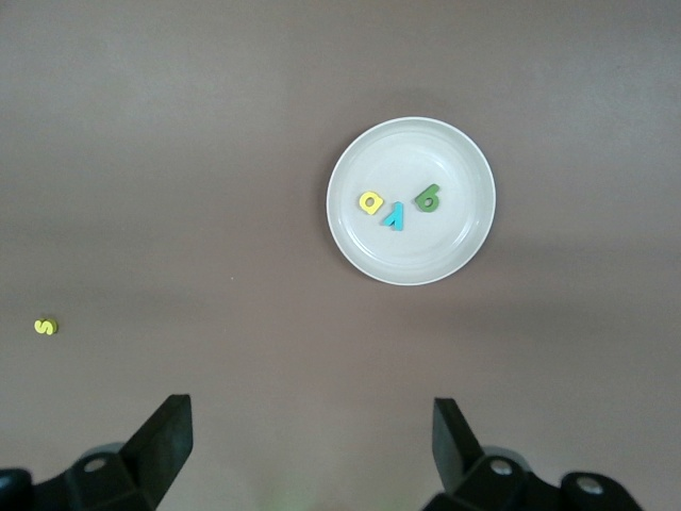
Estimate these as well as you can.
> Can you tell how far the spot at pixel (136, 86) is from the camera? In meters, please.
The depth is 0.479 m.
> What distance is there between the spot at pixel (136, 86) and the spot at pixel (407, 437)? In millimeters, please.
Around 576 mm, point to point.
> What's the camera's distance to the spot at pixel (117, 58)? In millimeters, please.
About 471 mm from the camera.
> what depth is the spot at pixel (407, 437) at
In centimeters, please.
58.7 cm.
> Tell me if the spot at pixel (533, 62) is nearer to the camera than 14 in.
No
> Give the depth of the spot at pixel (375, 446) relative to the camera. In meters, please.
Around 0.592 m.
